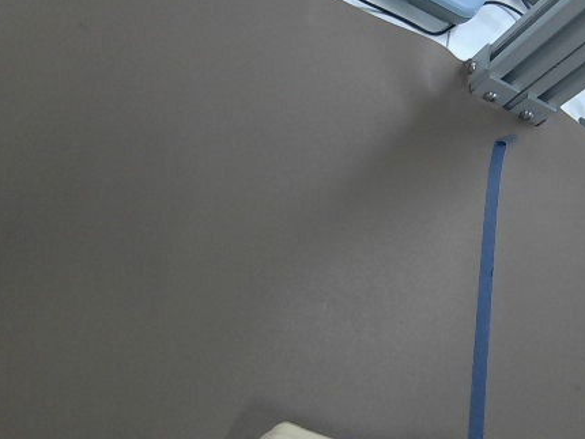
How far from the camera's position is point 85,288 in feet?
0.988

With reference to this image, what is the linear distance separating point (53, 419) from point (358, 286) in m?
0.168

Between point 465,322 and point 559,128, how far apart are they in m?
0.201

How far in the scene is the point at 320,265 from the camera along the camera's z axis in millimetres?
355

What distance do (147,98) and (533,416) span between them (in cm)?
28.9

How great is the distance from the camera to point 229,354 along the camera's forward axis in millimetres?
316

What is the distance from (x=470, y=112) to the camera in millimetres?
452

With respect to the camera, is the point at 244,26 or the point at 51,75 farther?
the point at 244,26

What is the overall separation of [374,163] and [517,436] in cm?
18.1

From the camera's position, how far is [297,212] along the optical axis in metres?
0.363

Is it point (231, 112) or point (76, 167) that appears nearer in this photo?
point (76, 167)

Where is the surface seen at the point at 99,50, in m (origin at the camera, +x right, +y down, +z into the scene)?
(-0.106, -0.094, 0.352)

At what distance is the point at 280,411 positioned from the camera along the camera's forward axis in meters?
0.315

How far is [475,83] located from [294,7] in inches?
5.62

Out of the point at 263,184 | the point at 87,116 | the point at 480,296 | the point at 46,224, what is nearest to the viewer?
the point at 46,224

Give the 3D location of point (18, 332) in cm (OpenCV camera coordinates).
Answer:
(-11.9, 4.9, 28.3)

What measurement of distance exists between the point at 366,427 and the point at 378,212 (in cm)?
12.6

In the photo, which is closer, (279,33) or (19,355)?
(19,355)

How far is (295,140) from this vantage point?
38.2 centimetres

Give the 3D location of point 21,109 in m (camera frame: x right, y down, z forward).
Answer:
(-0.136, -0.056, 0.322)

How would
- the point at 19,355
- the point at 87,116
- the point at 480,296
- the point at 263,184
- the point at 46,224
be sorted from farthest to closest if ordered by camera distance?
the point at 480,296 → the point at 263,184 → the point at 87,116 → the point at 46,224 → the point at 19,355

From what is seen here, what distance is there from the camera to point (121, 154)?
33.4cm

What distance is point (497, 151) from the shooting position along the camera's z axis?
1.470ft
